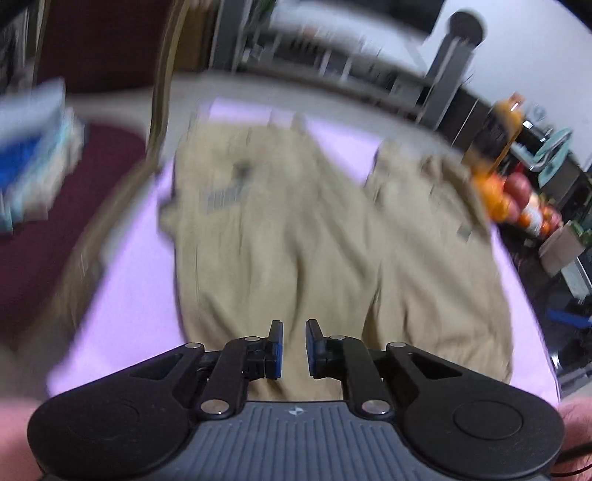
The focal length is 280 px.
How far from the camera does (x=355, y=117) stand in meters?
1.840

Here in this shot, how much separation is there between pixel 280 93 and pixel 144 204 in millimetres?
1926

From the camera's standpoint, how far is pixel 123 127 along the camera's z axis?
34.3 cm

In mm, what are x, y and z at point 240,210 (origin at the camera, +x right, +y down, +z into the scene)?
(-72, -68, 341)

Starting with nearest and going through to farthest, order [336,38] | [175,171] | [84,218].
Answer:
[84,218]
[175,171]
[336,38]

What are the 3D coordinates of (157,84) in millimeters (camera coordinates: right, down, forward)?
(-233, -300, 344)

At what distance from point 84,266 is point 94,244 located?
2.8cm

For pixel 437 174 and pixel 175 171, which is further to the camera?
pixel 437 174

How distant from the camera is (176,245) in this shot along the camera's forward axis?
286 mm

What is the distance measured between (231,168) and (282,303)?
0.785 feet

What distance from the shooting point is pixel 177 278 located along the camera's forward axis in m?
0.261

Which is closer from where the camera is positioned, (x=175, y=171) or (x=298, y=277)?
(x=298, y=277)

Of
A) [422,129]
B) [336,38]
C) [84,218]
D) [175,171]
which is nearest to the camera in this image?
[84,218]

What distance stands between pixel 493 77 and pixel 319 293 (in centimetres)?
305.9

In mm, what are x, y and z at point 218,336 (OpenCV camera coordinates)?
(-70, 66, 235)

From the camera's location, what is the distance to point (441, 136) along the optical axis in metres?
2.168

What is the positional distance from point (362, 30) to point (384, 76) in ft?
1.578

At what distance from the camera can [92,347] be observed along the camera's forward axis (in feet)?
0.626

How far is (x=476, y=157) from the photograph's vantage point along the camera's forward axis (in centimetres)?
50.8

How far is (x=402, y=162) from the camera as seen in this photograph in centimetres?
57.1

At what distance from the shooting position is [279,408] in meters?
0.061

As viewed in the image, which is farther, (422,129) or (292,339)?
(422,129)

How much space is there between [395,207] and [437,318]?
207 millimetres
